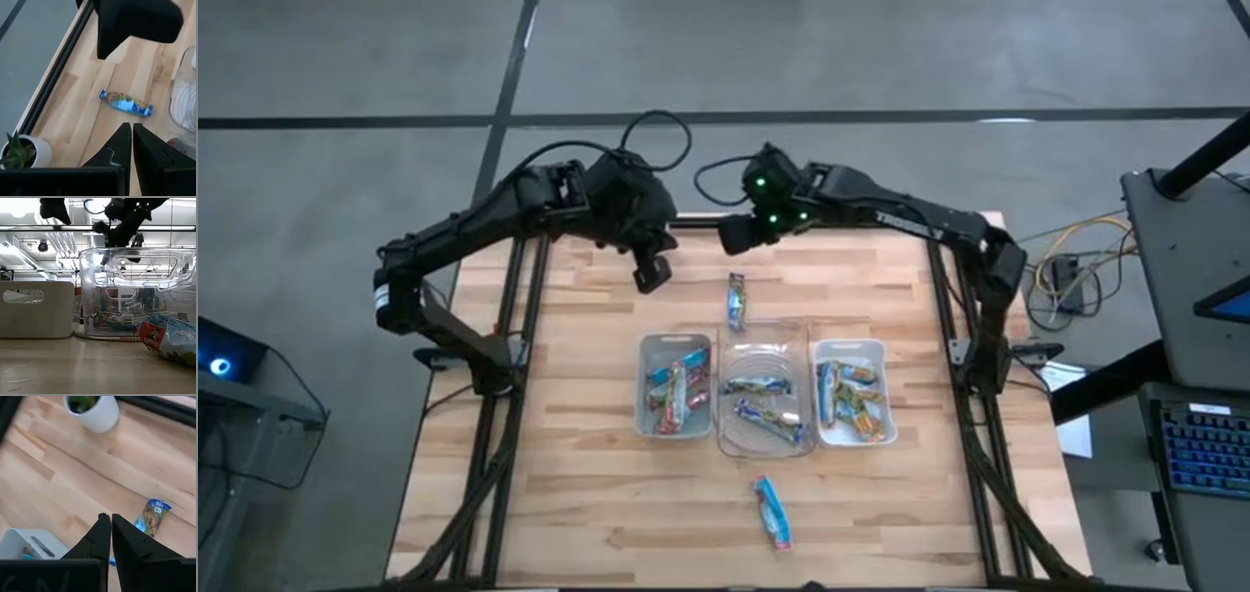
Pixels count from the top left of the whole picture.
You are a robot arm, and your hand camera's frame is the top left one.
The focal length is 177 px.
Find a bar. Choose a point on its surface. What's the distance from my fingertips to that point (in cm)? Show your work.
Where the fingertips would meet: pixel (131, 130), depth ≈ 11.0 cm
Bar: pixel (124, 102), depth ≈ 40.8 cm
Forward = object depth - fingertip depth = 40.8 - 11.0 = 29.8 cm
Right of the fingertips ≈ 1.2 cm
Down from the fingertips ≈ -1.2 cm
Distance = sqrt(forward^2 + right^2 + down^2) = sqrt(29.8^2 + 1.2^2 + (-1.2)^2) = 29.8 cm
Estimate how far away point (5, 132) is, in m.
1.262
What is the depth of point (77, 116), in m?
0.423
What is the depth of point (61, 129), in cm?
41.5
